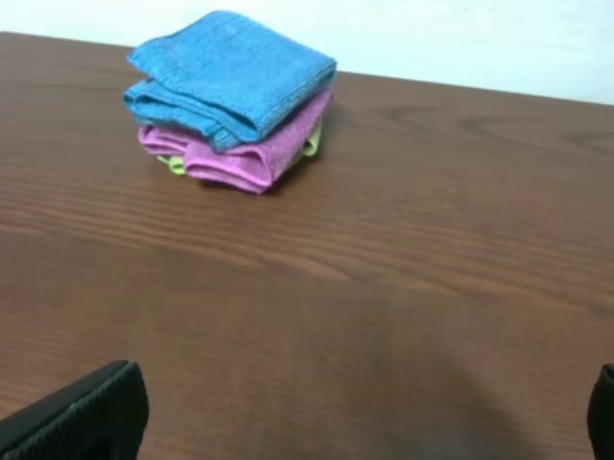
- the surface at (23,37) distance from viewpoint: 66.4 cm.
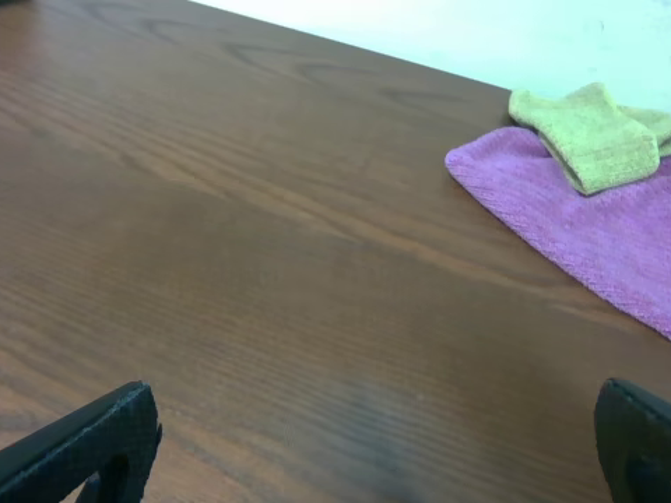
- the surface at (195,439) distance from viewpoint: 22.5 cm.
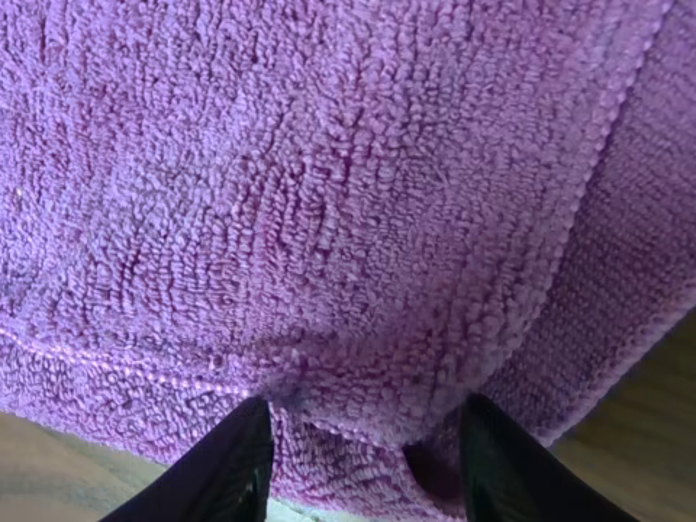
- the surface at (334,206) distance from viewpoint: 9.5 cm.
